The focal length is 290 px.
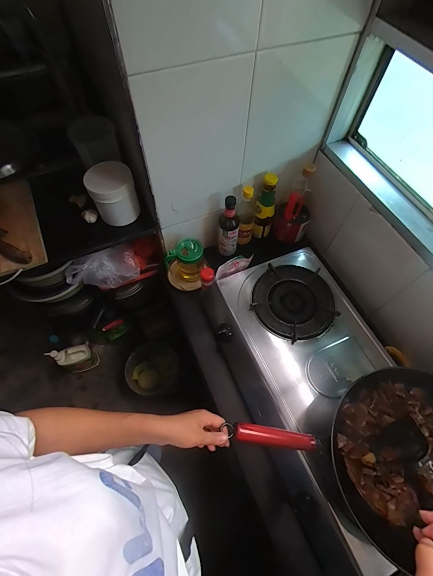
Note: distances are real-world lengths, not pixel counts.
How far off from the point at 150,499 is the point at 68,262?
0.740 metres

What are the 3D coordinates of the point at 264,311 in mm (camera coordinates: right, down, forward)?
(133, 64, 785)

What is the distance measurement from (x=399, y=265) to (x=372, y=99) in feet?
1.424

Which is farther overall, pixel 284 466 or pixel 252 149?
pixel 284 466

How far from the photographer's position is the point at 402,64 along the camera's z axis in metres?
0.657

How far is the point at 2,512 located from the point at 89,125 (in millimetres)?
1074

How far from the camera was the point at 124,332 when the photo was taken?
1.456 m

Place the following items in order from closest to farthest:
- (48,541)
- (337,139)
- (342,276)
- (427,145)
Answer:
1. (48,541)
2. (427,145)
3. (337,139)
4. (342,276)

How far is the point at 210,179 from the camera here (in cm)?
79.5

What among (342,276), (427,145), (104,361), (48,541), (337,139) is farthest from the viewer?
(104,361)

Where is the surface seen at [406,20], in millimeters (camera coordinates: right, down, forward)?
(386, -545, 580)

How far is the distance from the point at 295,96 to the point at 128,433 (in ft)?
2.622

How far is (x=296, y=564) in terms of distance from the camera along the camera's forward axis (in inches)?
34.67

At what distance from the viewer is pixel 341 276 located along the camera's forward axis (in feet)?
3.163

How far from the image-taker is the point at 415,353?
2.587 ft

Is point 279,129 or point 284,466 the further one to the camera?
point 284,466

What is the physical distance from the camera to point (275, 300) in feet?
2.736

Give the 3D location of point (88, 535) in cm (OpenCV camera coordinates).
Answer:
(-11.3, 21.8, 25.1)

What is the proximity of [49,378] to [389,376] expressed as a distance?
1.541 meters

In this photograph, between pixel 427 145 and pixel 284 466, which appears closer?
pixel 427 145

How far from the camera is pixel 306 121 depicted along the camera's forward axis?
75.1cm

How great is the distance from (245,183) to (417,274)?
1.683 ft

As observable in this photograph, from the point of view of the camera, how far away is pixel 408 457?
1.735ft
